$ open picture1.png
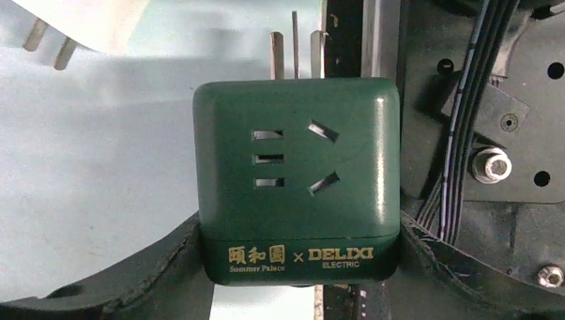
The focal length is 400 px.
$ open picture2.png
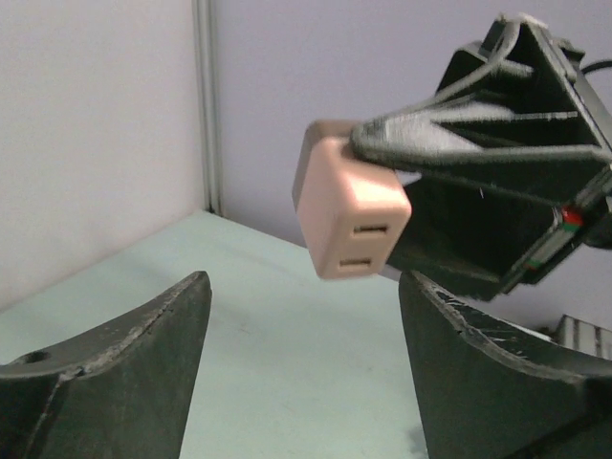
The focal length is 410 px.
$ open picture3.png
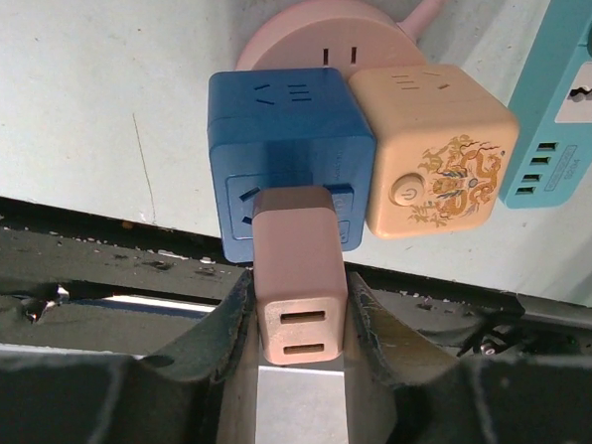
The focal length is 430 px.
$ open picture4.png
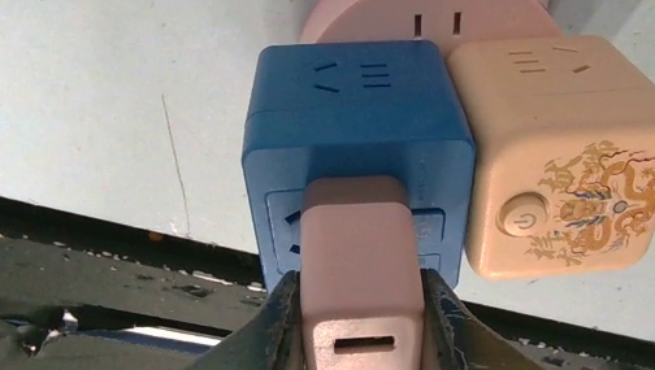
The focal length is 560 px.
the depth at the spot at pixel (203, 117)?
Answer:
23 cm
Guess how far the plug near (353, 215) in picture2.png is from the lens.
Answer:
12 cm
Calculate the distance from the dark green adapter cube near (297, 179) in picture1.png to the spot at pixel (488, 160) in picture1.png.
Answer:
8 cm
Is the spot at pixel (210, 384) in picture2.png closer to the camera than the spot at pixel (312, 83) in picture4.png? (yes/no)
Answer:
No
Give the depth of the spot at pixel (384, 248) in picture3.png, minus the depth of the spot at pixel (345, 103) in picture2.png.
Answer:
-39 cm
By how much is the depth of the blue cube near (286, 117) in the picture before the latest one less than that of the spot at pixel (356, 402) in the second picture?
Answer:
34 cm
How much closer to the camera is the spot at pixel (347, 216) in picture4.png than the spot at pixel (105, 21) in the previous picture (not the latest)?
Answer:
6 cm
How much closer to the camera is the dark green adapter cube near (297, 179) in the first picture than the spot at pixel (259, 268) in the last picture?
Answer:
18 cm
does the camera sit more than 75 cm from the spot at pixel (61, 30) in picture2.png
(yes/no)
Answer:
No
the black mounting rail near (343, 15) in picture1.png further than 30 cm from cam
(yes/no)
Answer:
No
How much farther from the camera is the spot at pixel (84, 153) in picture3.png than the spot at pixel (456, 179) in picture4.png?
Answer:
10 cm
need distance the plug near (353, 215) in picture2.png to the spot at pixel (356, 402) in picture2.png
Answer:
43 cm
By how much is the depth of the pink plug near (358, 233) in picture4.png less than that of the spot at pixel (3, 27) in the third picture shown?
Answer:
6 cm
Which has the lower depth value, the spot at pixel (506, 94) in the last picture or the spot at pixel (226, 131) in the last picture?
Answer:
The spot at pixel (506, 94) in the last picture
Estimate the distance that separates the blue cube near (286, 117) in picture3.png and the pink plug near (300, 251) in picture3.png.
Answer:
5 cm
